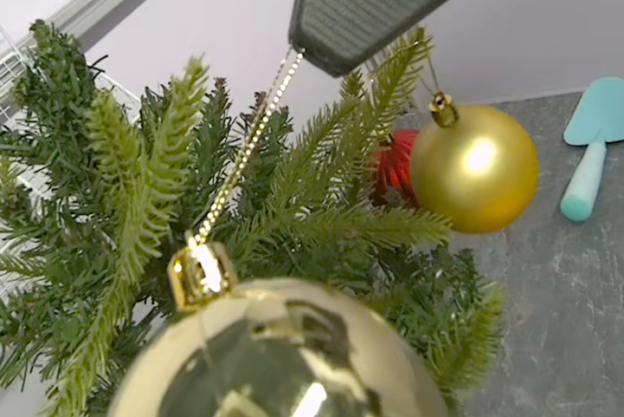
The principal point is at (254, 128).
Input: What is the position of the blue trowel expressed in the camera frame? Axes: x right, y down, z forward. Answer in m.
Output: (0.363, -0.012, 0.620)
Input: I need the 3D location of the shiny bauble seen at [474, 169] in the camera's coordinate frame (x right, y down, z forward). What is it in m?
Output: (0.093, 0.017, 0.260)
